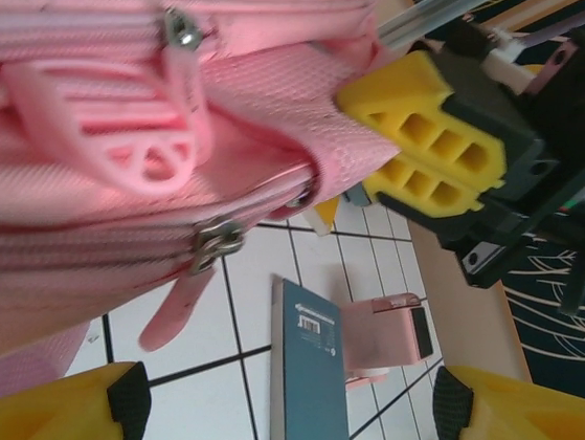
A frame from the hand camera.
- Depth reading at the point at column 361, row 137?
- 5.4 inches
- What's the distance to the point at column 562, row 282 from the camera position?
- 26.6 inches
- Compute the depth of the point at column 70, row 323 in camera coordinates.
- 3.3 inches
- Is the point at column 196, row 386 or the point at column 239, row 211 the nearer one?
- The point at column 239, row 211
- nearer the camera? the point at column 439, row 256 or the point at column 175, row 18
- The point at column 175, row 18
